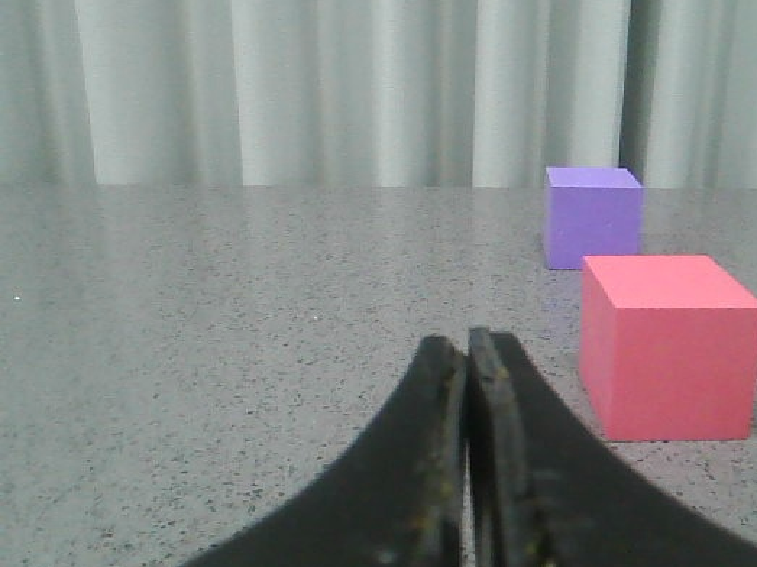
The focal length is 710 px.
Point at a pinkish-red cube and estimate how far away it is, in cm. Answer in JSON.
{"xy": [670, 323], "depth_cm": 28.2}
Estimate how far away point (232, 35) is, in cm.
68.2
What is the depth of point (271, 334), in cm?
38.8
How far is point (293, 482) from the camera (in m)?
0.268
